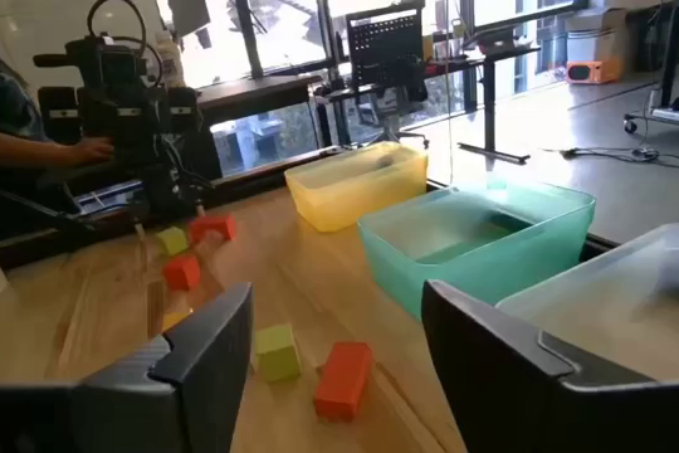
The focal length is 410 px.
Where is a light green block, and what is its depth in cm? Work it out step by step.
Pixel: (277, 352)
Opposite edges: (269, 327), (282, 379)
Apparent size = √((282 − 269)² + (379 − 327)²) = 54 px
True size ≈ 4.2 cm
Depth = focal length × true size ÷ apparent size = 410 × 4.2 ÷ 54 = 31.9 cm
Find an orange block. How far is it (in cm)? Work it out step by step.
Pixel: (347, 369)
Opposite edges: (331, 419), (354, 343)
Apparent size = √((354 − 331)² + (419 − 343)²) = 79 px
True size ≈ 6.1 cm
Depth = focal length × true size ÷ apparent size = 410 × 6.1 ÷ 79 = 31.7 cm
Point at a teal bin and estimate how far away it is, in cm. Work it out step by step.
Pixel: (509, 247)
Opposite edges: (370, 264), (589, 224)
Apparent size = √((589 − 370)² + (264 − 224)²) = 223 px
True size ≈ 19.5 cm
Depth = focal length × true size ÷ apparent size = 410 × 19.5 ÷ 223 = 35.9 cm
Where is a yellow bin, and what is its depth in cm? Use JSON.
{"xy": [350, 184], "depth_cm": 53.0}
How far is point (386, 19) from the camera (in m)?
2.331
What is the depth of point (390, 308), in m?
0.384
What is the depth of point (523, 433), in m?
0.065
